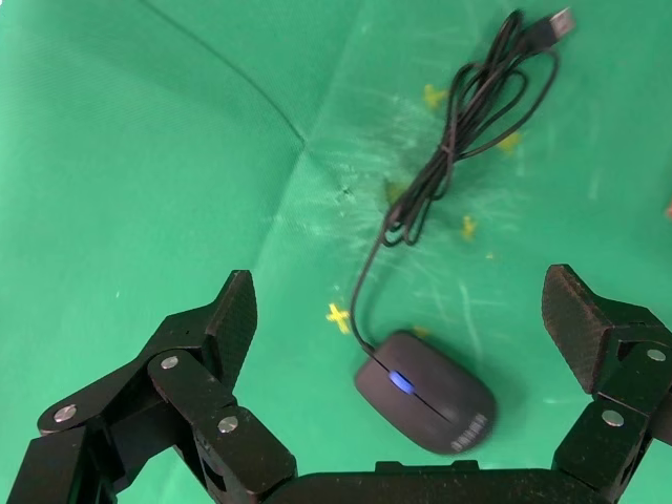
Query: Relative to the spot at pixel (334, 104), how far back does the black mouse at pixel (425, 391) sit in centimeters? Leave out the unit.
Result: 4.7
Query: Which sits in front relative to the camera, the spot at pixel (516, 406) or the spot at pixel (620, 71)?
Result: spot at pixel (620, 71)
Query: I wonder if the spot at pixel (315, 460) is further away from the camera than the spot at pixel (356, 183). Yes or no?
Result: Yes
